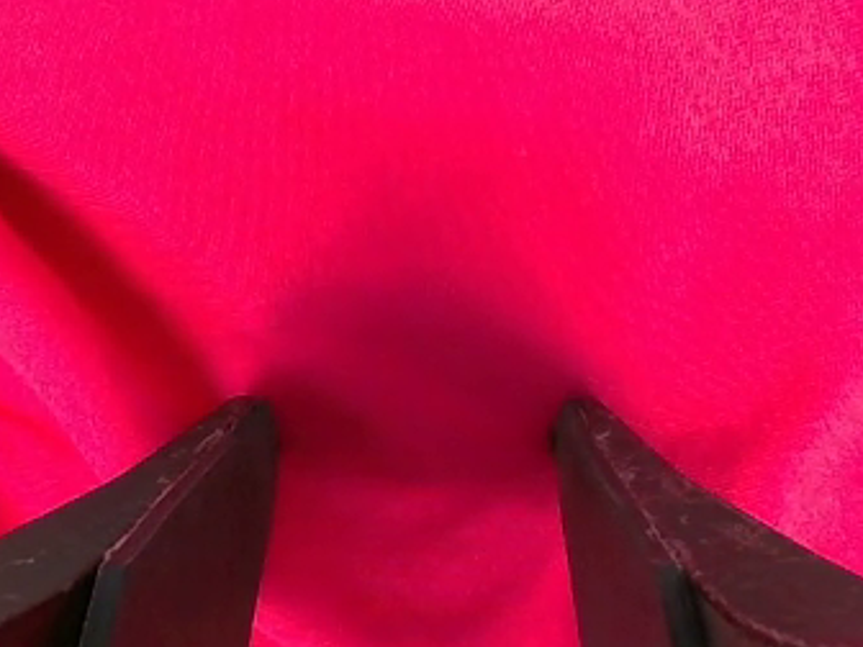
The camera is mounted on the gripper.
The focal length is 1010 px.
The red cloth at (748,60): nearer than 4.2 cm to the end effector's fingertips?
no
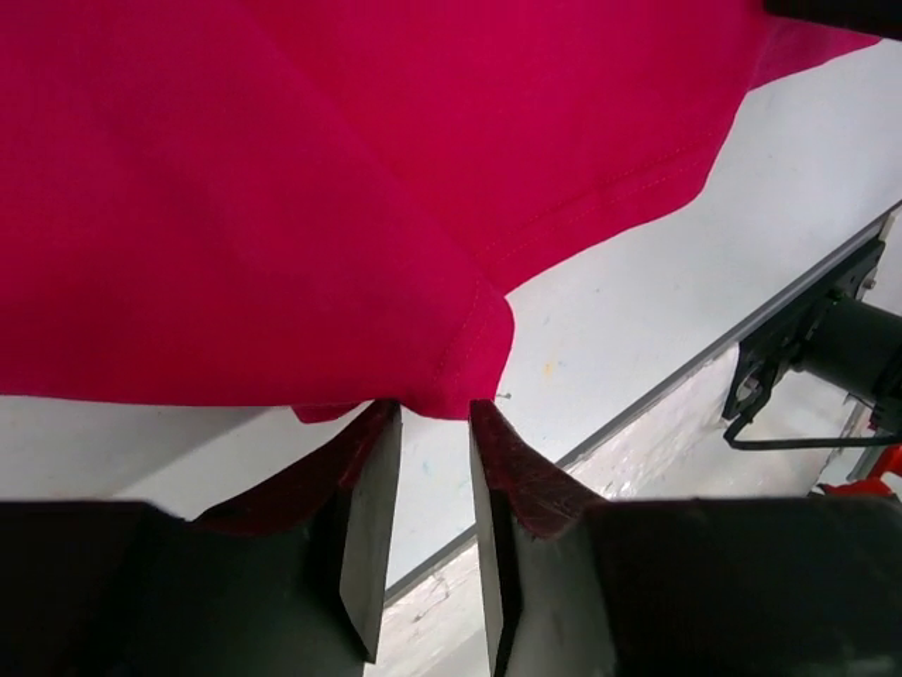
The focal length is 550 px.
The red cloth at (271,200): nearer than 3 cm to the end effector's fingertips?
no
